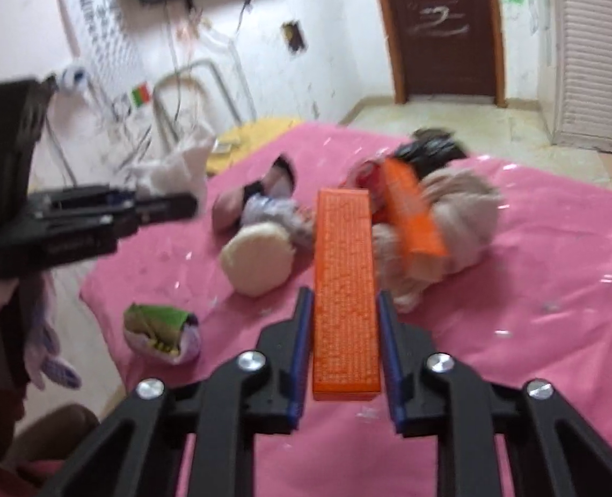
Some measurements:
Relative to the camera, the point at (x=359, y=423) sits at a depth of 6.4 inches.
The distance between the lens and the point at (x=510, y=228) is 9.1 inches.
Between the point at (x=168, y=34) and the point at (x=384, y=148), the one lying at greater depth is the point at (x=168, y=34).
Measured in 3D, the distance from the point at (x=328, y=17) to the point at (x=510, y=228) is 91.0 inches.
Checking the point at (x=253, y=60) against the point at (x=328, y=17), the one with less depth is the point at (x=253, y=60).
